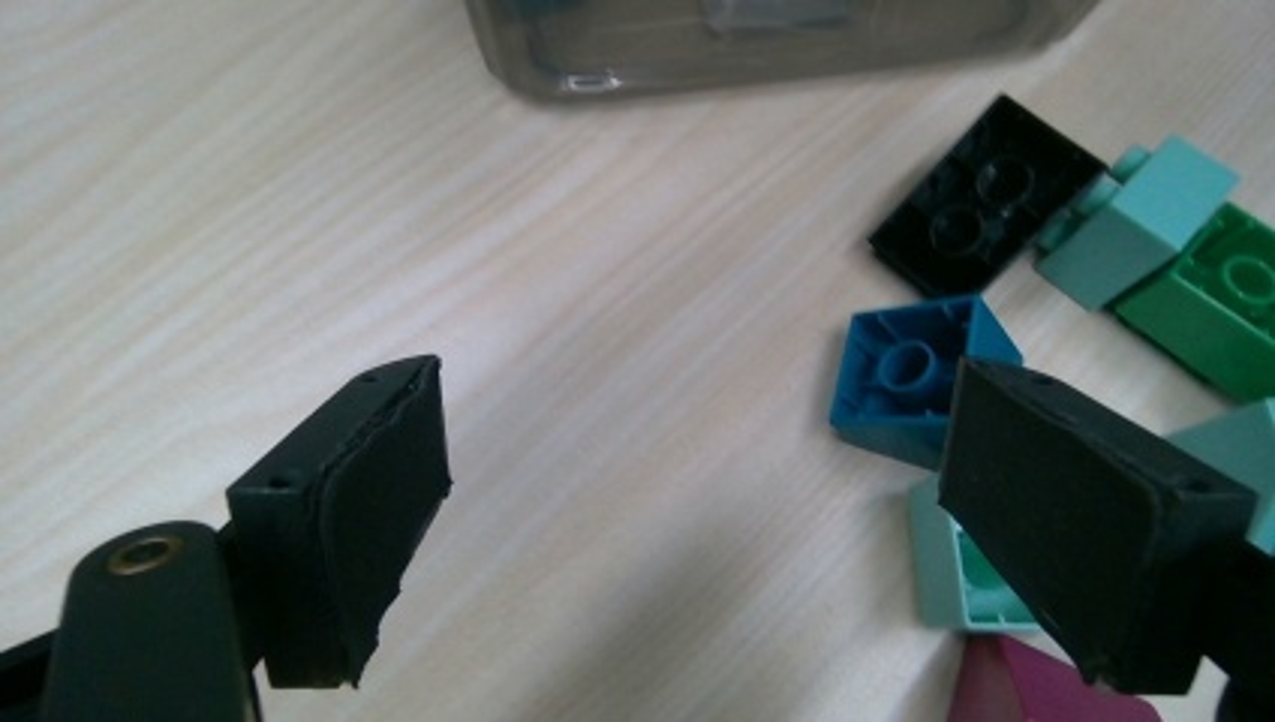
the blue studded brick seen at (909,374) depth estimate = 15.5cm.
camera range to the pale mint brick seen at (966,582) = 13.8cm.
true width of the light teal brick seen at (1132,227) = 2.5cm.
